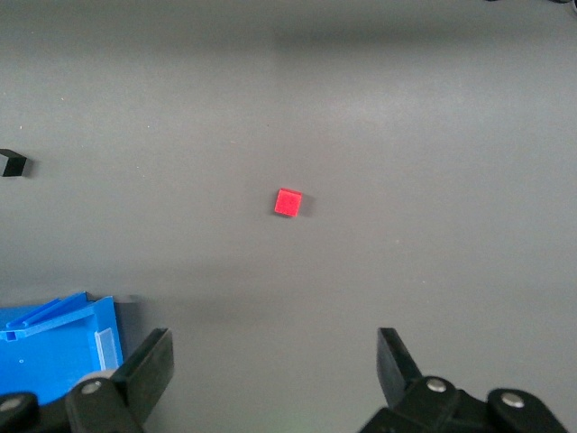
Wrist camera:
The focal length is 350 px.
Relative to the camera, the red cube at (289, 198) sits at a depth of 55.5 centimeters.
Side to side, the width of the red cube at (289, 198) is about 3.7 centimeters.
